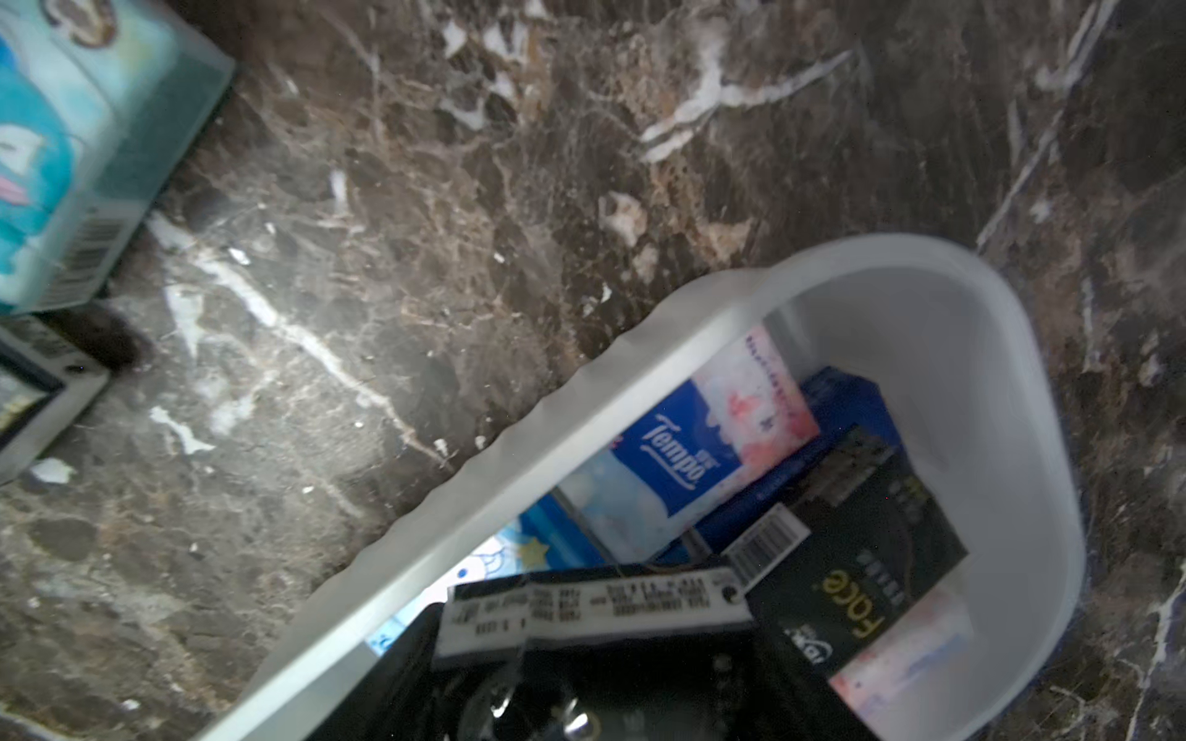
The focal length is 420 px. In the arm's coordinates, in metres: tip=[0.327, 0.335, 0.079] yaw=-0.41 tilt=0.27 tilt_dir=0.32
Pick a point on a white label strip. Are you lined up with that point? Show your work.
White label strip: at (591, 610)
Where the gripper would land: (589, 618)
Gap right in the image ≈ -0.002 m
Gap up in the image ≈ 0.011 m
Image right, in the arm's axes = (cos(yaw), sin(yaw)) = (cos(-0.41), sin(-0.41)) = (0.917, -0.399)
Image up, in the arm's axes = (-sin(yaw), cos(yaw)) = (0.399, 0.917)
Move = gap right × image right + gap up × image up = -0.002 × (0.917, -0.399) + 0.011 × (0.399, 0.917) = (0.003, 0.011) m
New position = tip + move = (0.327, 0.335) + (0.003, 0.011) = (0.330, 0.346) m
Distance to move = √(0.003² + 0.011²) = 0.011 m
Lined up (within 0.02 m)? 0.011 < 0.02, so yes
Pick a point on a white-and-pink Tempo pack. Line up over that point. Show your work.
White-and-pink Tempo pack: at (693, 449)
Where the gripper would land: (589, 618)
Gap right in the image ≈ 0.035 m
Gap up in the image ≈ 0.024 m
Image right, in the arm's axes = (cos(yaw), sin(yaw)) = (cos(-0.41), sin(-0.41)) = (0.917, -0.399)
Image up, in the arm's axes = (-sin(yaw), cos(yaw)) = (0.399, 0.917)
Move = gap right × image right + gap up × image up = 0.035 × (0.917, -0.399) + 0.024 × (0.399, 0.917) = (0.042, 0.008) m
New position = tip + move = (0.327, 0.335) + (0.042, 0.008) = (0.369, 0.343) m
Distance to move = √(0.042² + 0.008²) = 0.043 m
Already lined up (within 0.02 m)? 0.043 ≥ 0.02, so no
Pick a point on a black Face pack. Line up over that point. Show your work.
Black Face pack: at (860, 578)
Where the gripper would land: (589, 618)
Gap right in the image ≈ 0.077 m
Gap up in the image ≈ -0.006 m, after correcting for the viewing angle (in raw pixels, the point is above the landing spot)
Image right, in the arm's axes = (cos(yaw), sin(yaw)) = (cos(-0.41), sin(-0.41)) = (0.917, -0.399)
Image up, in the arm's axes = (-sin(yaw), cos(yaw)) = (0.399, 0.917)
Move = gap right × image right + gap up × image up = 0.077 × (0.917, -0.399) + (-0.006) × (0.399, 0.917) = (0.068, -0.036) m
New position = tip + move = (0.327, 0.335) + (0.068, -0.036) = (0.395, 0.299) m
Distance to move = √(0.068² + (-0.036)²) = 0.077 m
Already lined up (within 0.02 m)? 0.077 ≥ 0.02, so no
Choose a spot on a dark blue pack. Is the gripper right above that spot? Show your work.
Dark blue pack: at (841, 398)
Where the gripper would land: (589, 618)
Gap right in the image ≈ 0.091 m
Gap up in the image ≈ 0.032 m
Image right, in the arm's axes = (cos(yaw), sin(yaw)) = (cos(-0.41), sin(-0.41)) = (0.917, -0.399)
Image up, in the arm's axes = (-sin(yaw), cos(yaw)) = (0.399, 0.917)
Move = gap right × image right + gap up × image up = 0.091 × (0.917, -0.399) + 0.032 × (0.399, 0.917) = (0.096, -0.007) m
New position = tip + move = (0.327, 0.335) + (0.096, -0.007) = (0.423, 0.328) m
Distance to move = √(0.096² + (-0.007)²) = 0.096 m
Lined up (within 0.02 m)? 0.096 ≥ 0.02, so no
